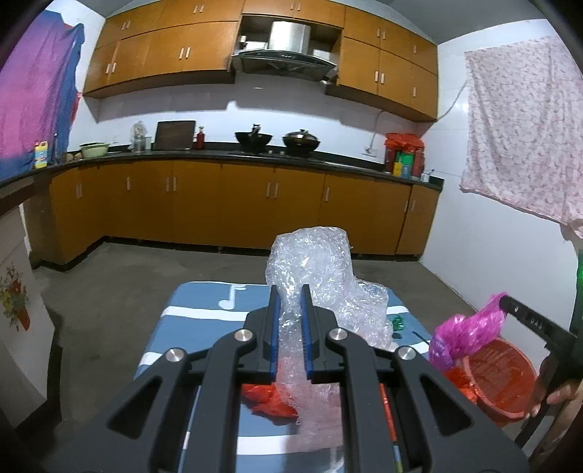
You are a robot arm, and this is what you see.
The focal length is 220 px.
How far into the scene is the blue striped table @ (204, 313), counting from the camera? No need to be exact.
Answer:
About 0.4 m
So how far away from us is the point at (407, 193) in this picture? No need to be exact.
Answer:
About 1.7 m
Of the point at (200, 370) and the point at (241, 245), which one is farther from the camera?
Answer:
The point at (241, 245)
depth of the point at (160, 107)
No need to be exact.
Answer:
About 1.6 m
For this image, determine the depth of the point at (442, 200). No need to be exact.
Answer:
About 1.7 m
